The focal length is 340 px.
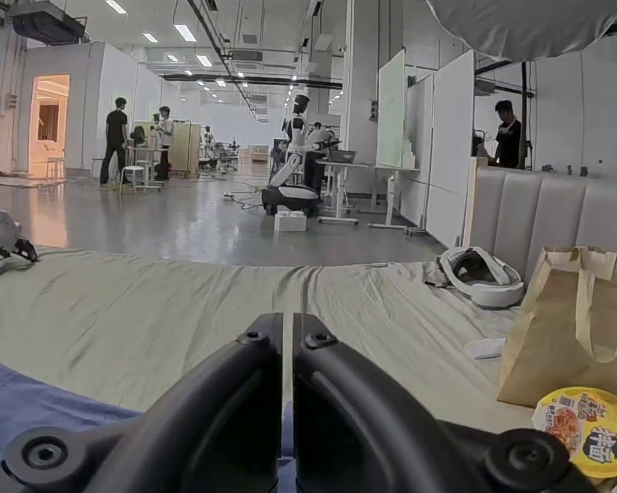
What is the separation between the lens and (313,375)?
0.277 feet

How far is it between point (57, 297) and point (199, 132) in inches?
252.87

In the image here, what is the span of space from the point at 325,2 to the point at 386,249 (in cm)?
571.9

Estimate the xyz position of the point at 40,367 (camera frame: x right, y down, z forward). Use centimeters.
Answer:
(-43.4, 22.8, 43.7)

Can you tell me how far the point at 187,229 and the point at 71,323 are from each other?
120.41 inches

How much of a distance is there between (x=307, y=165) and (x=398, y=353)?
4069 mm

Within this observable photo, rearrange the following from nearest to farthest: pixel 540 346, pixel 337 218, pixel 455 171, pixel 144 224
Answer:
pixel 540 346 → pixel 455 171 → pixel 144 224 → pixel 337 218

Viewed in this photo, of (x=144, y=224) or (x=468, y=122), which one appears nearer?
(x=468, y=122)

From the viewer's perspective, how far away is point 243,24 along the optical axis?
6565mm

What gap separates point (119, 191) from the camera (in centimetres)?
502.9

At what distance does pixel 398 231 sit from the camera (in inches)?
155.32

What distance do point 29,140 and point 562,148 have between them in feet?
37.026

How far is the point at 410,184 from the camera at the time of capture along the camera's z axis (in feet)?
13.572

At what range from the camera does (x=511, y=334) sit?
0.489 metres

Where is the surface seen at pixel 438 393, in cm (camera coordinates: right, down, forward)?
(21.4, 25.2, 52.1)

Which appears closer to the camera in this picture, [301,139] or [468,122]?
[468,122]

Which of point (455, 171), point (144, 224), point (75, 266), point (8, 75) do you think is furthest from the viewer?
point (8, 75)

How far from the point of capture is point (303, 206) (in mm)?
4171

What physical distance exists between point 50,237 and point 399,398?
363.4cm

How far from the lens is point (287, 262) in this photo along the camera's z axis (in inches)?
107.90

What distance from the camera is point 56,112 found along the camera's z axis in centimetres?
565.1

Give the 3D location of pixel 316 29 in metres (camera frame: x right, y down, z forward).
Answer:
(0.231, -4.690, 6.365)

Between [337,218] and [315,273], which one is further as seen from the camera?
[337,218]
